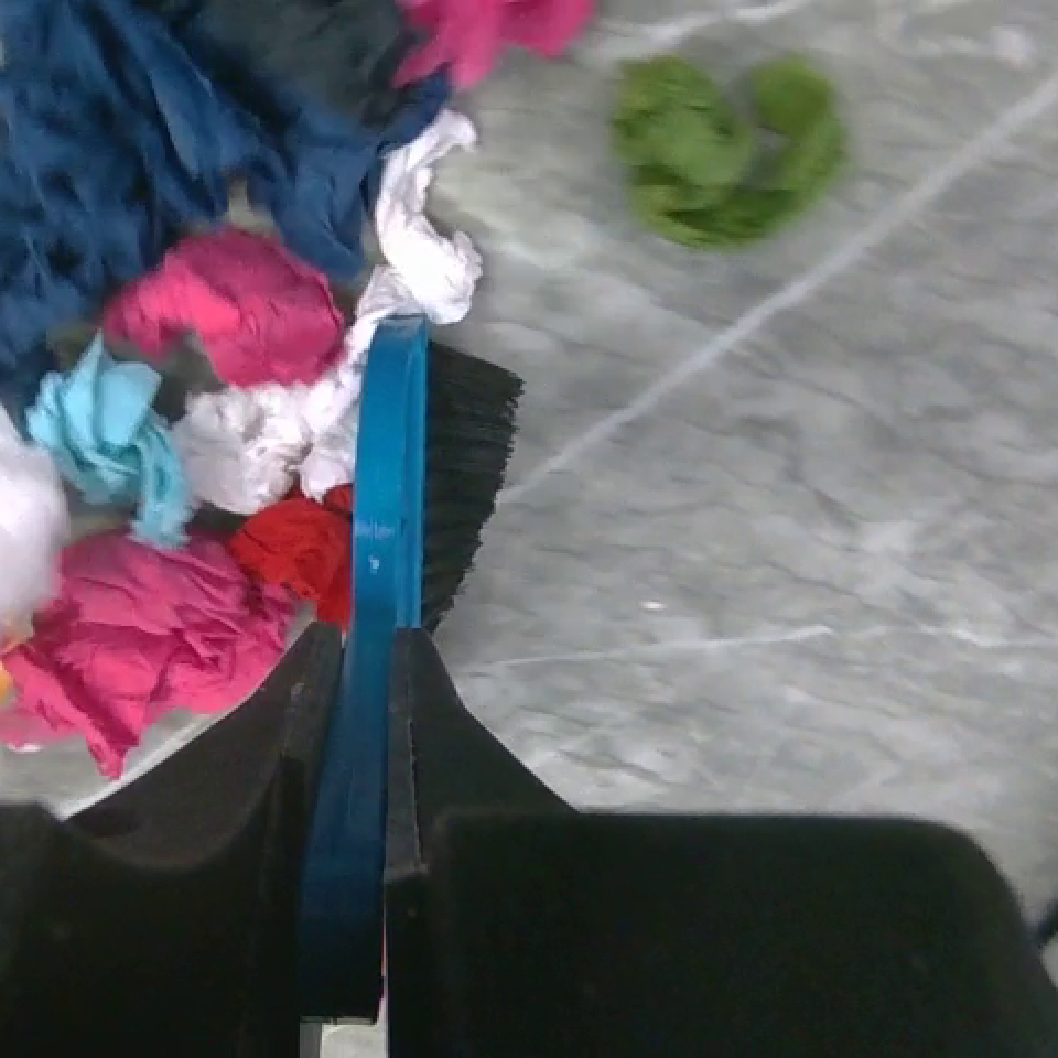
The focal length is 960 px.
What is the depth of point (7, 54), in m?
0.17
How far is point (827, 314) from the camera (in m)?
0.20
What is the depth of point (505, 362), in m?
0.21
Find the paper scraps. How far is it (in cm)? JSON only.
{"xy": [113, 441], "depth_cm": 19.4}
